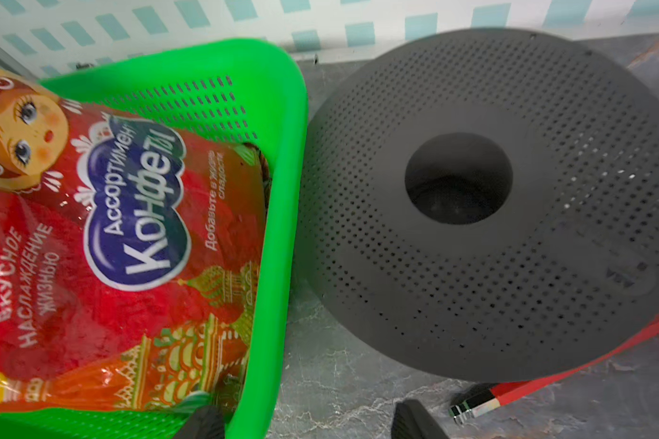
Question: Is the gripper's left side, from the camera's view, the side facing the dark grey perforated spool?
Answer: no

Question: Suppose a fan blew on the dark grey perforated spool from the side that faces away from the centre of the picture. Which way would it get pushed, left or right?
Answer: left

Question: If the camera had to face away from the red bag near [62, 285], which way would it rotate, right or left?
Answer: right

